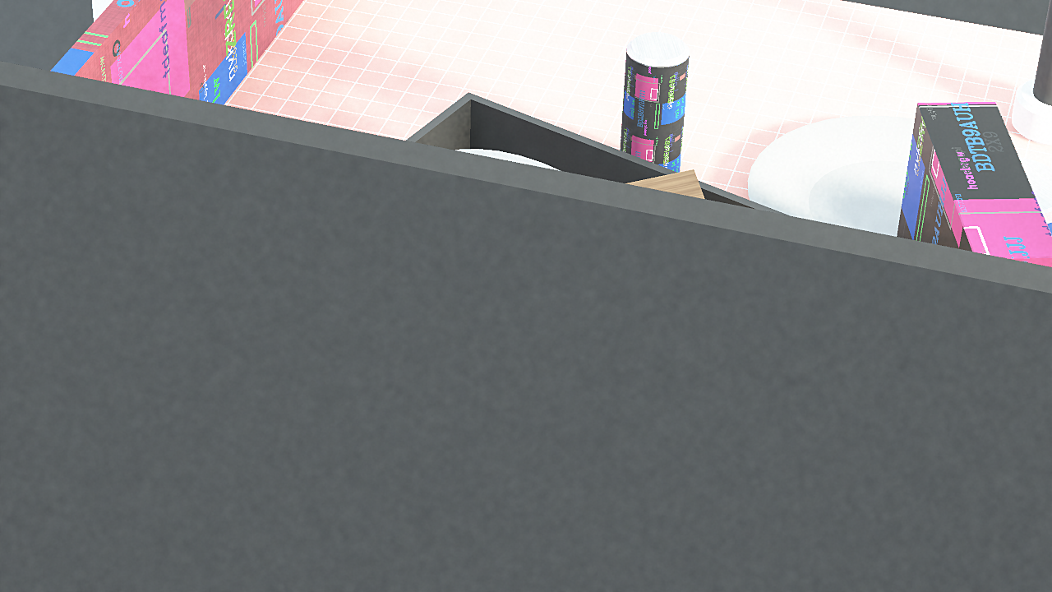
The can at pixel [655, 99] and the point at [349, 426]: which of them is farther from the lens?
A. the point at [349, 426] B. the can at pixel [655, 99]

B

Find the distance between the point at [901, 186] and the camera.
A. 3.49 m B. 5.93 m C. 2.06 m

C

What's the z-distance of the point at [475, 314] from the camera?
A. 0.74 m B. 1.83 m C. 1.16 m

C

